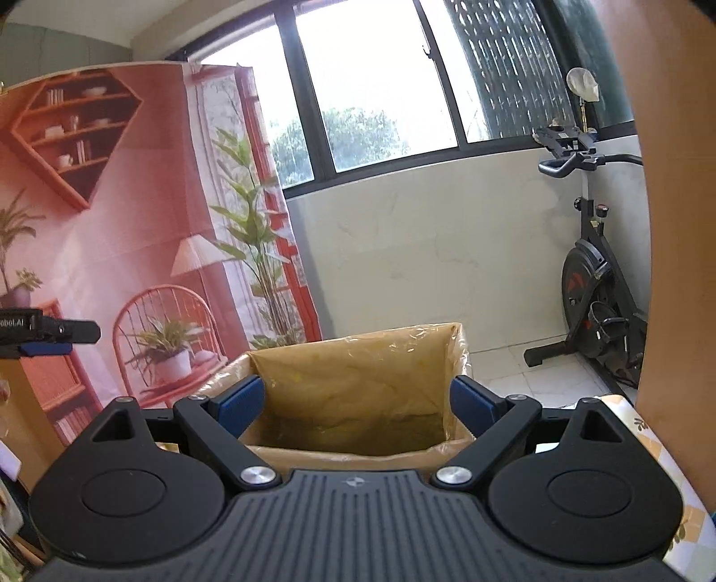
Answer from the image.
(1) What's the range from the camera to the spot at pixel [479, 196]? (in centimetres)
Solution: 144.9 cm
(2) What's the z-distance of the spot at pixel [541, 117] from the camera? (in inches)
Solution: 54.6 in
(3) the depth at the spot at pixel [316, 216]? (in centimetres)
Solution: 162.7 cm
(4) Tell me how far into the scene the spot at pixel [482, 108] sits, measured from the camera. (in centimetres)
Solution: 144.5 cm
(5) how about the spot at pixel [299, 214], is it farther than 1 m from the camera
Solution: Yes
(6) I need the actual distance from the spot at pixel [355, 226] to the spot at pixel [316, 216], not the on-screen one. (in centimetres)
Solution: 20.0 cm
